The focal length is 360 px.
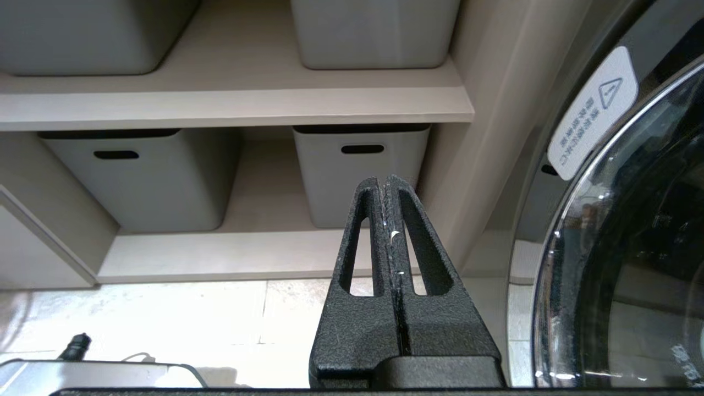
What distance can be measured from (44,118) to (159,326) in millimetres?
446

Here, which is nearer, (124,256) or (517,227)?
(517,227)

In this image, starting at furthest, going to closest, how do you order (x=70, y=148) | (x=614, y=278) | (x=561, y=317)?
1. (x=70, y=148)
2. (x=561, y=317)
3. (x=614, y=278)

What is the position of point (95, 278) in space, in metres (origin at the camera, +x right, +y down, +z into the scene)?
(-0.546, 0.175, 0.747)

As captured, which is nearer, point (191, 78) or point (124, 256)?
point (191, 78)

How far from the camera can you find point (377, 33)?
508mm

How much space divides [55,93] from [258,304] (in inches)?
19.78

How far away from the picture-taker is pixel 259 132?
3.347 feet

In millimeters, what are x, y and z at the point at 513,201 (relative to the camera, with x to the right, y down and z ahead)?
(179, 6, 400)

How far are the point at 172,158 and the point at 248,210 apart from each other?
26.0cm

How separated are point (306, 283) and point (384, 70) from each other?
480 mm

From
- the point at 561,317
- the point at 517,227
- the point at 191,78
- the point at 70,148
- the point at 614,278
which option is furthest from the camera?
the point at 70,148

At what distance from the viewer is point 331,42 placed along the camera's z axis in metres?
0.517

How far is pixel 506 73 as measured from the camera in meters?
0.402

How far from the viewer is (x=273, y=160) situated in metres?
0.983

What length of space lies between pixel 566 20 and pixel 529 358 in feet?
1.108

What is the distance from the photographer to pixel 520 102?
423 millimetres

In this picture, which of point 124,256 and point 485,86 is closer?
point 485,86

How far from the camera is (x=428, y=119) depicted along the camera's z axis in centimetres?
50.1

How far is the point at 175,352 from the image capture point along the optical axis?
687 millimetres

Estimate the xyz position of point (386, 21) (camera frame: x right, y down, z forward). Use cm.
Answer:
(4.5, -24.2, 49.7)

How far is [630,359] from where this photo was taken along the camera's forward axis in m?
0.287

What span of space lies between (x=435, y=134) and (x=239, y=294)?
52.7 centimetres
